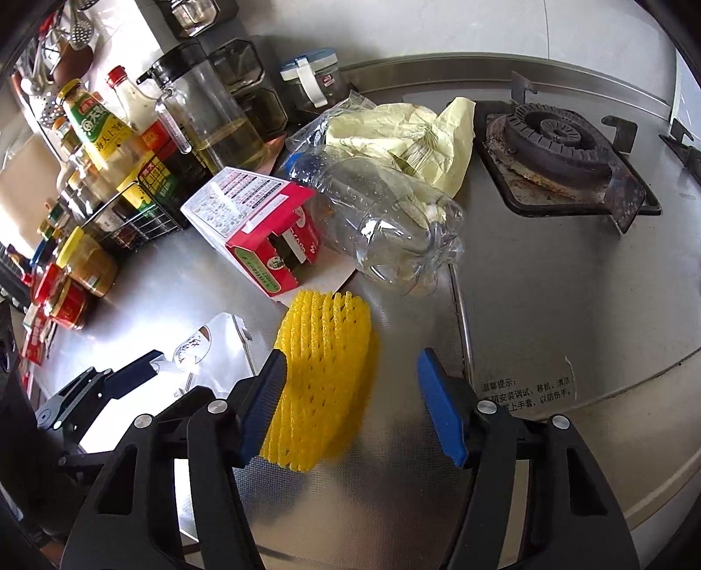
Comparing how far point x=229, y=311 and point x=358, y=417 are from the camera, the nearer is point x=358, y=417.
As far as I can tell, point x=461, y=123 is 6 inches from the camera.
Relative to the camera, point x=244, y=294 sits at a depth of 8 inches.
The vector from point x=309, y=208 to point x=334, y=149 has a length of 3 inches.
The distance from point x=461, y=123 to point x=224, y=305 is 9 inches.
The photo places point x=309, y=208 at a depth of 6 inches.
